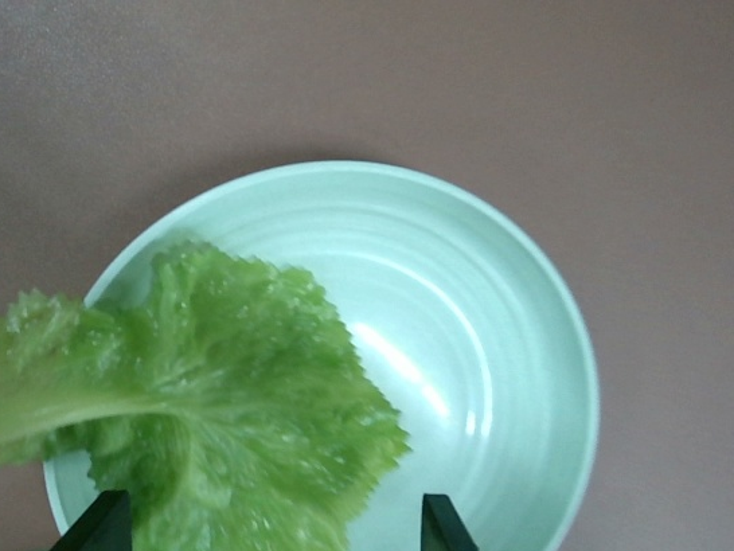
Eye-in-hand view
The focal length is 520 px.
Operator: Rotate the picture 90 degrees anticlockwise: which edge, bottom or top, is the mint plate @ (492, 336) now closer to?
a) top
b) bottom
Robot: a
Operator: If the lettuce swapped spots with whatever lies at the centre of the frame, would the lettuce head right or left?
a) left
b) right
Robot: b
